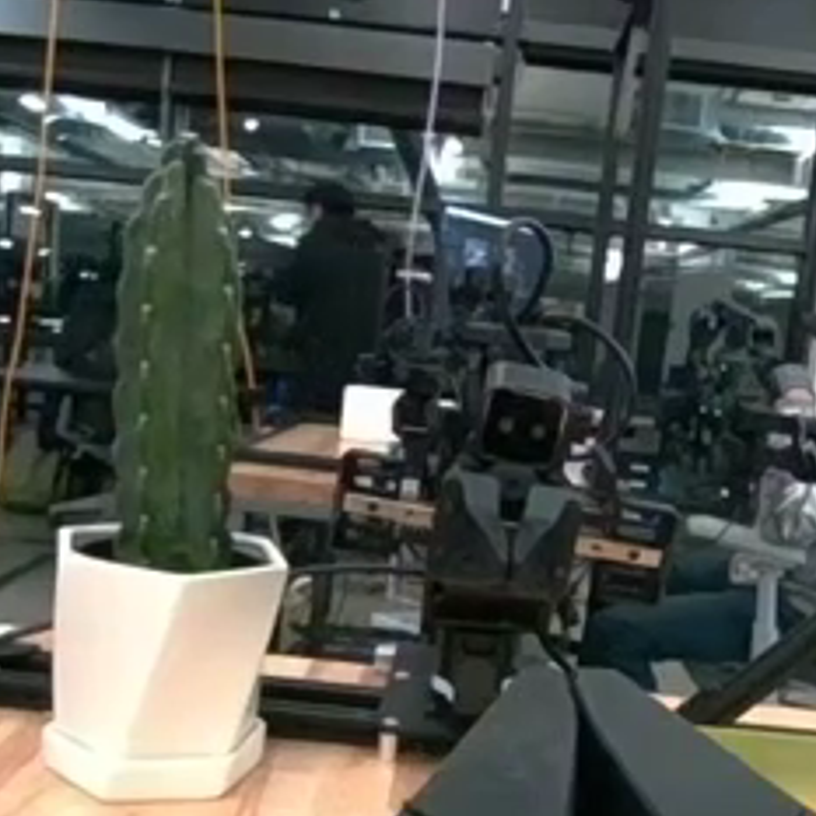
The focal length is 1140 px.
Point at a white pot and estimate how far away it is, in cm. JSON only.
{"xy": [155, 737], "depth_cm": 64.6}
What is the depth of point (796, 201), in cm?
454.5
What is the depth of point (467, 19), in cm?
433.6
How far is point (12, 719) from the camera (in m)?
0.750
